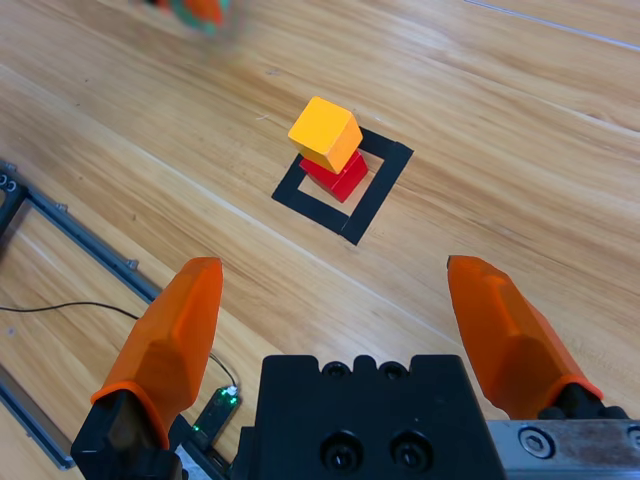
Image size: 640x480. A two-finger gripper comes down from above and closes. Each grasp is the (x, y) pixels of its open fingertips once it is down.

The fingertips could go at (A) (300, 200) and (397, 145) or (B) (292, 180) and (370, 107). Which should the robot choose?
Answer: B

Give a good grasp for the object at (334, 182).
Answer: [[285, 173], [378, 115]]

